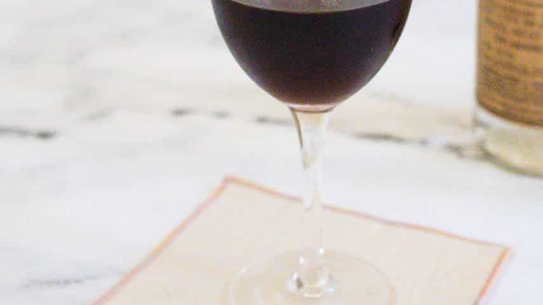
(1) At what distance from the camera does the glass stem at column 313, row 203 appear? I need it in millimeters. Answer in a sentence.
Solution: The z-distance from the camera to the glass stem at column 313, row 203 is 644 mm.
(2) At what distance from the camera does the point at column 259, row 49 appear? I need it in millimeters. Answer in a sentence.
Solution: The z-distance from the camera to the point at column 259, row 49 is 602 mm.
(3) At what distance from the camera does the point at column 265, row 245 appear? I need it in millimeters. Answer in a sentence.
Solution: The z-distance from the camera to the point at column 265, row 245 is 675 mm.
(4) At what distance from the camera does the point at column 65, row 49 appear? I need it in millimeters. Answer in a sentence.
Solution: The z-distance from the camera to the point at column 65, row 49 is 857 mm.
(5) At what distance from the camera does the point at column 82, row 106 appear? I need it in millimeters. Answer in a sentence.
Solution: The z-distance from the camera to the point at column 82, row 106 is 787 mm.
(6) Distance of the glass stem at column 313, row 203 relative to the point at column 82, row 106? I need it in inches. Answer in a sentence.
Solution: The distance separating the point at column 82, row 106 and the glass stem at column 313, row 203 is roughly 7.1 in.
